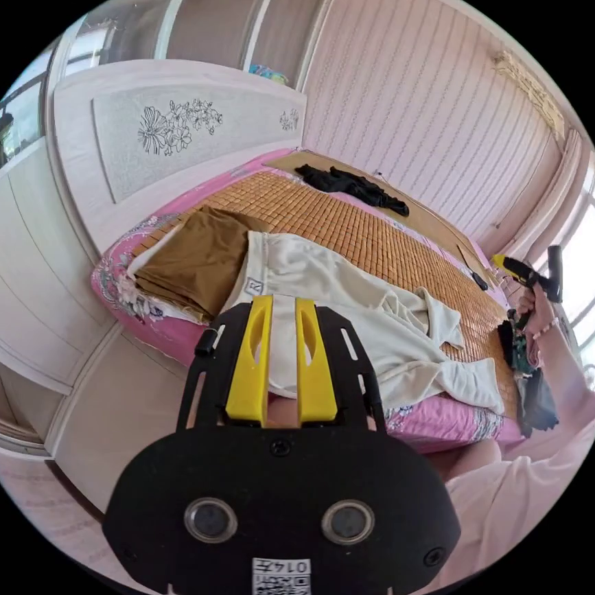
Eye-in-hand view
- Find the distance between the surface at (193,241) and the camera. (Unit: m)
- The surface at (193,241) sits about 0.462 metres away.
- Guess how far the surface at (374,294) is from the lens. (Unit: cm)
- Its depth is about 52.6 centimetres.
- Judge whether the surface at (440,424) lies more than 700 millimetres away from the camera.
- Nope.
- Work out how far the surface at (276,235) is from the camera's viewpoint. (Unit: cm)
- Depth: 56.2 centimetres.
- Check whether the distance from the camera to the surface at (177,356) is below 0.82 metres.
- Yep.
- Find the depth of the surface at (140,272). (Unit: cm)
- I'd estimate 36.6 centimetres.
